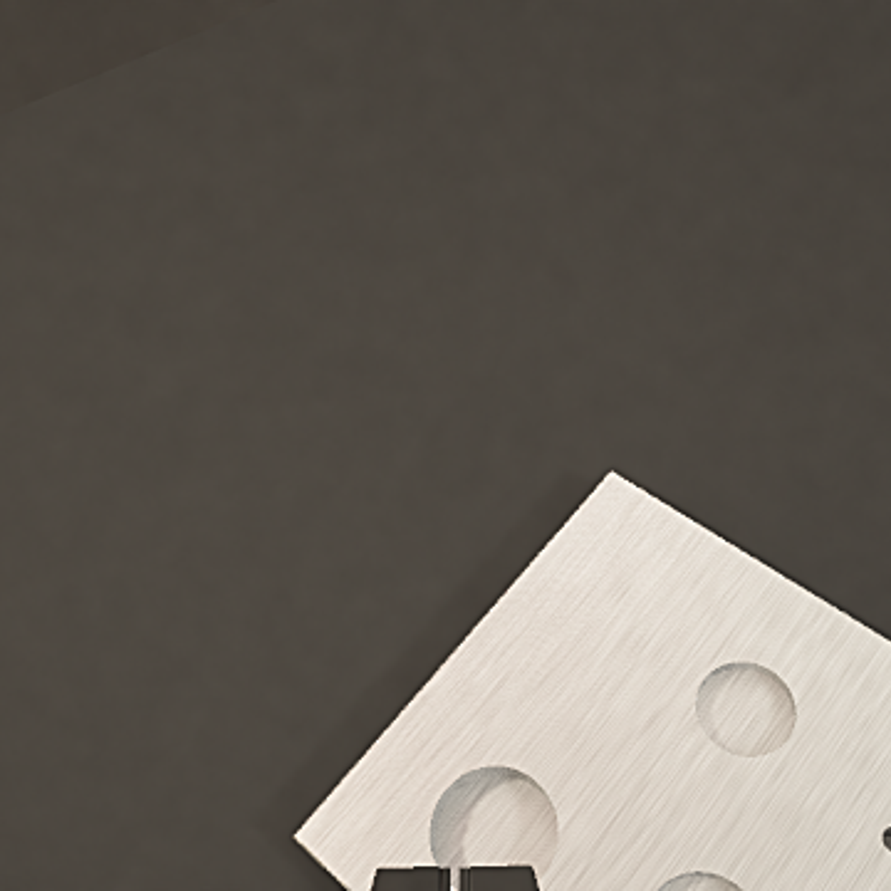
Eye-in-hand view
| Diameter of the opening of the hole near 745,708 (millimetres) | 23 |
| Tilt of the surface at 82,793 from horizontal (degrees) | 0 |
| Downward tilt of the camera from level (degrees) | 55 |
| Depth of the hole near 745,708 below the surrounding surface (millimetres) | 4 |
